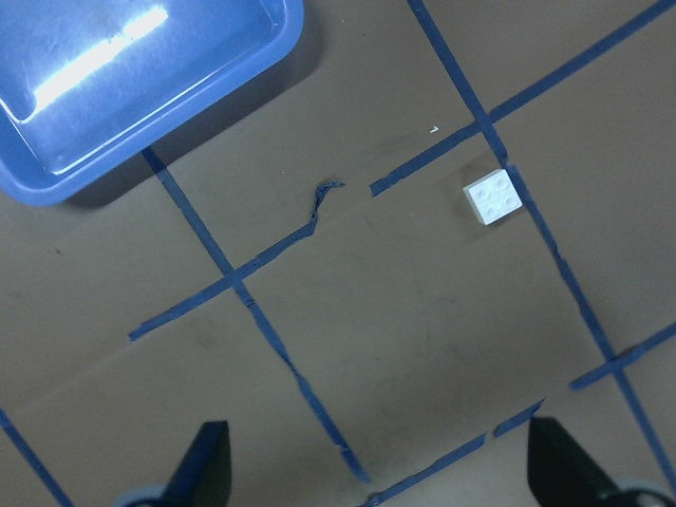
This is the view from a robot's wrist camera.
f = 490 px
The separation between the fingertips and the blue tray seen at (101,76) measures 13.9 in.
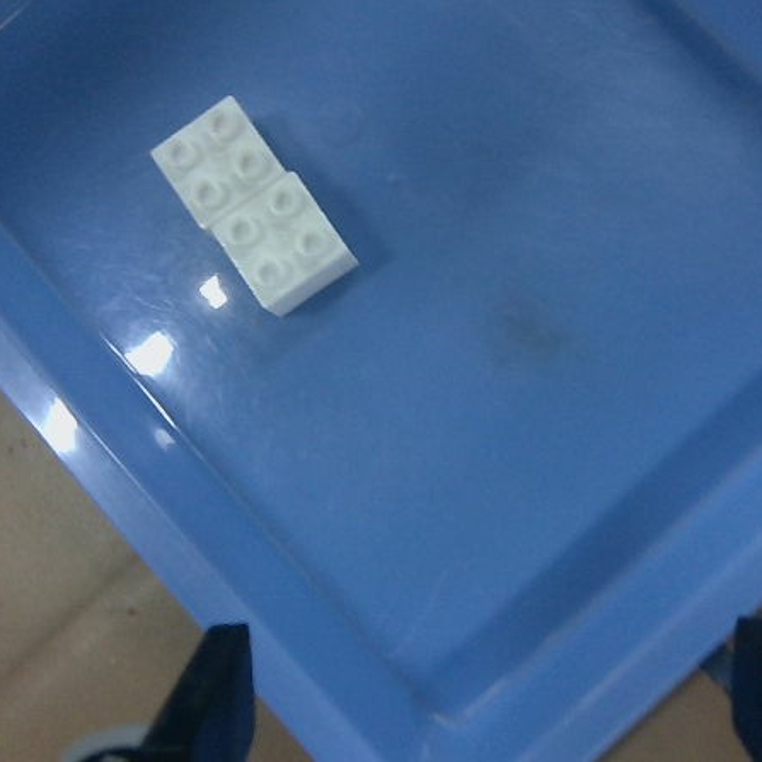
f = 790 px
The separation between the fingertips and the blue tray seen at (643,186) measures 6.2 in.
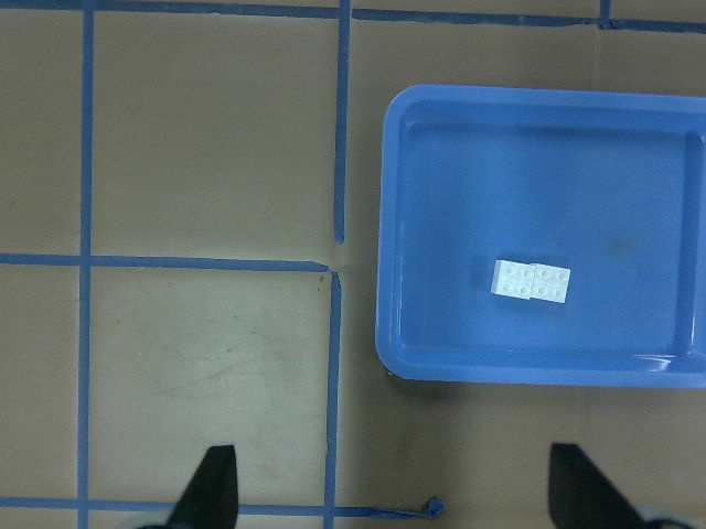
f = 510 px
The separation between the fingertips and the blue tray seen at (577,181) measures 16.2 in.
